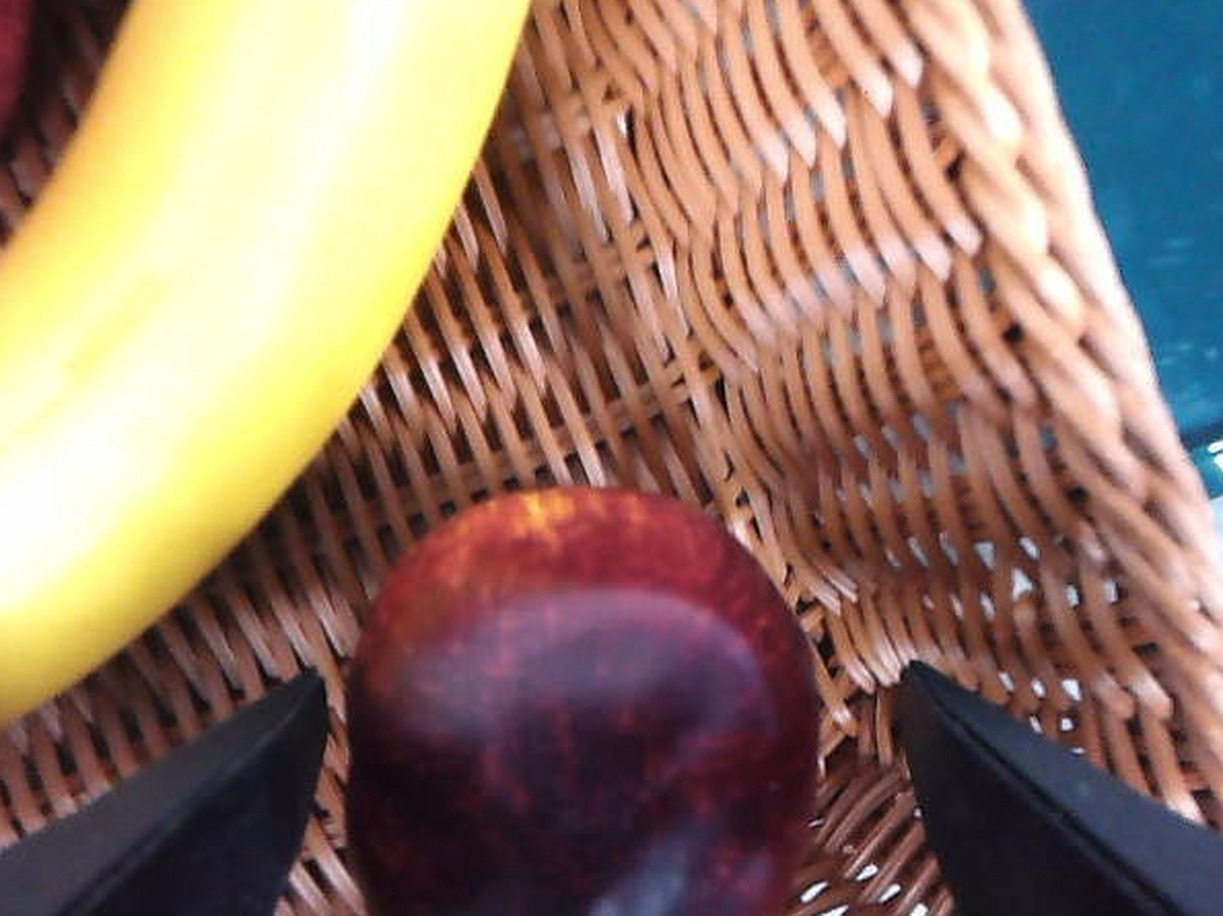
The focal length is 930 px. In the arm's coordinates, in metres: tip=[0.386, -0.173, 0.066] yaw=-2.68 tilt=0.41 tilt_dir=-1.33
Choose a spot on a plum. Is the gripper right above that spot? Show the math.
Plum: at (585, 725)
Spot straight below the gripper: (624, 692)
Error right in the picture: about -0.007 m
Error up in the picture: about 0.004 m
Picture right, in the arm's axes = (cos(yaw), sin(yaw)) = (cos(-2.68), sin(-2.68)) = (-0.895, -0.445)
Picture up, in the arm's axes = (-sin(yaw), cos(yaw)) = (0.445, -0.895)
Move = error right * picture right + error up * picture up = -0.007 * (-0.895, -0.445) + 0.004 * (0.445, -0.895) = (0.008, 0.000) m
New position = tip + move = (0.386, -0.173) + (0.008, 0.000) = (0.394, -0.173) m
Distance to move = sqrt(0.008^2 + 0.000^2) = 0.008 m
Lined up (within 0.02 m)? 0.008 < 0.02, so yes
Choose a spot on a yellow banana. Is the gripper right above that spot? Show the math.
Yellow banana: at (192, 344)
Spot straight below the gripper: (624, 692)
Error right in the picture: about -0.048 m
Error up in the picture: about 0.042 m
Picture right, in the arm's axes = (cos(yaw), sin(yaw)) = (cos(-2.68), sin(-2.68)) = (-0.895, -0.445)
Picture up, in the arm's axes = (-sin(yaw), cos(yaw)) = (0.445, -0.895)
Move = error right * picture right + error up * picture up = -0.048 * (-0.895, -0.445) + 0.042 * (0.445, -0.895) = (0.062, -0.016) m
New position = tip + move = (0.386, -0.173) + (0.062, -0.016) = (0.448, -0.189) m
Distance to move = sqrt(0.062^2 + (-0.016)^2) = 0.064 m
Lined up (within 0.02 m)? 0.064 >= 0.02, so no
